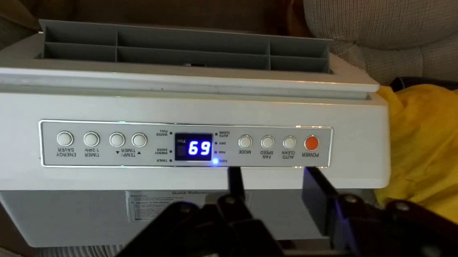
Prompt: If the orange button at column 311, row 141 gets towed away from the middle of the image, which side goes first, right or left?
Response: Right

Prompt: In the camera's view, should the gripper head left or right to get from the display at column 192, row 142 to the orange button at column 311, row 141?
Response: Right

